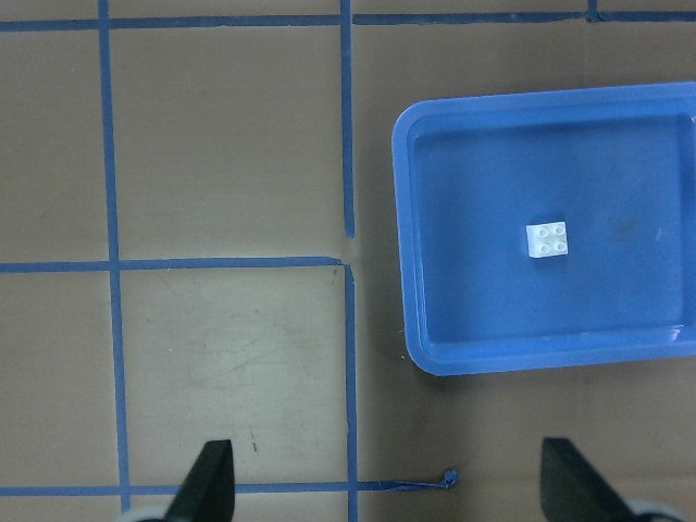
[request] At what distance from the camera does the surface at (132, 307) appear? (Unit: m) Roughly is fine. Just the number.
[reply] 0.52
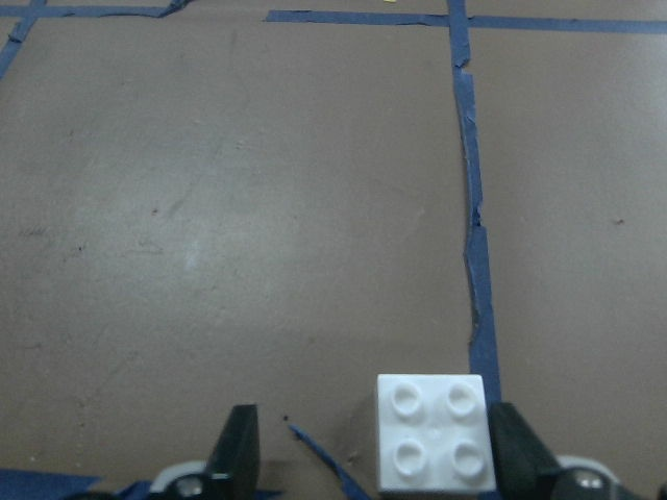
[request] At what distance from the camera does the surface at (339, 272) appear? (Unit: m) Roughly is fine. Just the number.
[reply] 0.19
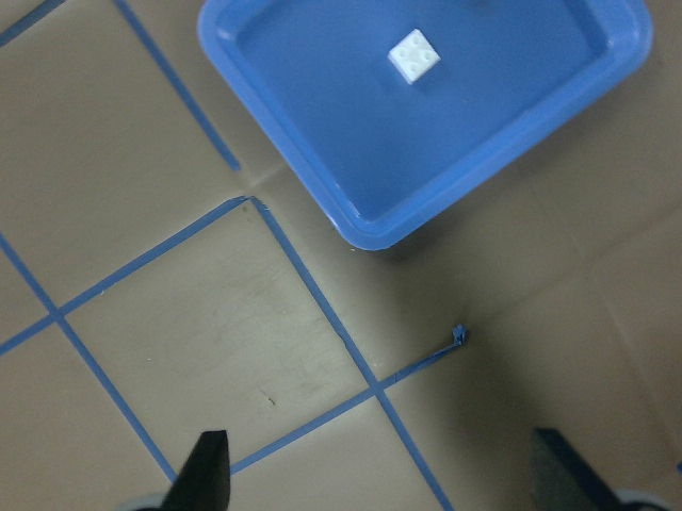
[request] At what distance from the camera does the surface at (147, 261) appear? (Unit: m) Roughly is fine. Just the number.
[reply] 0.50
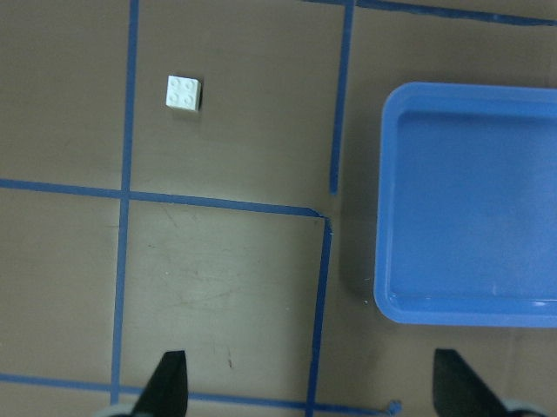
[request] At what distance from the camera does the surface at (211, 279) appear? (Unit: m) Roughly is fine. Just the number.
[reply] 0.48
